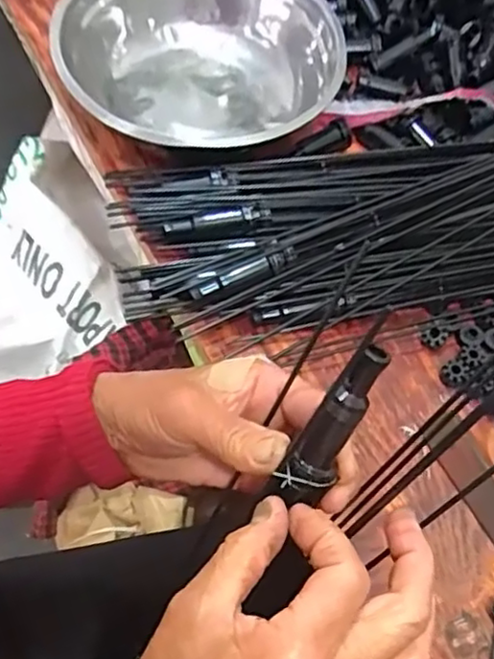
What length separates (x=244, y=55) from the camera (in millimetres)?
657

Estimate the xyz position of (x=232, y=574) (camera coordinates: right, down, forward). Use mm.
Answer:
(-6, 102, 251)

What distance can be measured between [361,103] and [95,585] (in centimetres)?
47.5

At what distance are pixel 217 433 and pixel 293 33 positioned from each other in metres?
0.427

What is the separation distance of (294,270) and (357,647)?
29.0 centimetres

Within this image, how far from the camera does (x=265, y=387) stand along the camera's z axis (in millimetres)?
325

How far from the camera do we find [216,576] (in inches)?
9.86

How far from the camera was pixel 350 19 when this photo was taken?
0.685 metres

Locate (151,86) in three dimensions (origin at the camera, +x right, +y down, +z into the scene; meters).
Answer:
(-0.080, -0.197, 0.636)

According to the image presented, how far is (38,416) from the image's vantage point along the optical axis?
0.348m

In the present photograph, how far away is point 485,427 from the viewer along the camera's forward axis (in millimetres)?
455

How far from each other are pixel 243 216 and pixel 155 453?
0.232 metres

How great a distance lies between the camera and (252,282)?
47.1 centimetres

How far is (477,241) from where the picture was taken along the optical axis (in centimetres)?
50.6

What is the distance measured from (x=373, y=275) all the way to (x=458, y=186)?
3.68 inches

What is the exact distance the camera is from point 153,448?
12.67 inches

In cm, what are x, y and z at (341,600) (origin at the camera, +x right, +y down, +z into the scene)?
(3.7, 10.5, 23.0)
